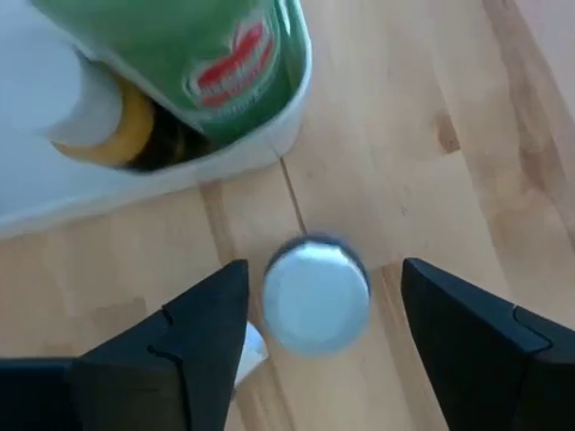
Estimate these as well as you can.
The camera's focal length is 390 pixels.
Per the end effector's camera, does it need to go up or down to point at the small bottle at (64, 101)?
up
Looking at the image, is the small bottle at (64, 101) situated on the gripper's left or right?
left
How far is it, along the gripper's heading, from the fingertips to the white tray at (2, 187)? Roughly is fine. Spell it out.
ten centimetres
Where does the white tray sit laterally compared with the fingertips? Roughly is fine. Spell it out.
seventeen centimetres to the left
